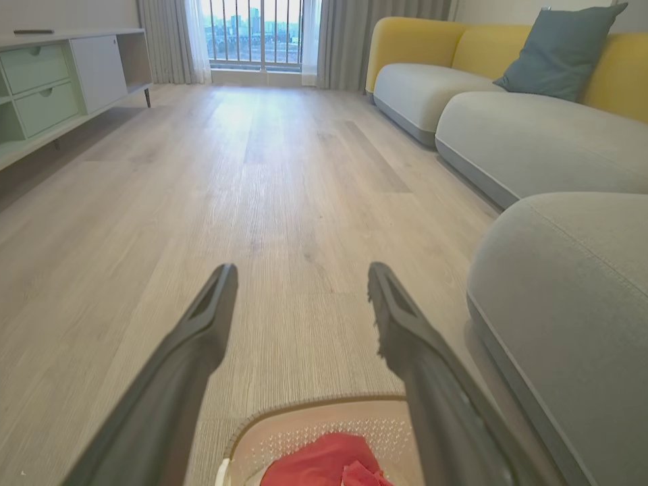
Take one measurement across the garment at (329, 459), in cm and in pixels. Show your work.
Actual size ≈ 14.1 cm
Endpoints: (278, 459), (376, 459)
Size in the image = 376 − 278 = 98 px
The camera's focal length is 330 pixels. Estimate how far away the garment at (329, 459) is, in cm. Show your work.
Depth = focal length × actual size / size in the image = 330 × 14.1 / 98 = 47.5 cm
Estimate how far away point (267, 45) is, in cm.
354.3
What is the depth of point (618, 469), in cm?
35.8
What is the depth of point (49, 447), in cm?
51.0
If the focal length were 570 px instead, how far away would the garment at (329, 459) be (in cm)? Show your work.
Depth = focal length × actual size / size in the image = 570 × 14.1 / 98 = 82.0 cm
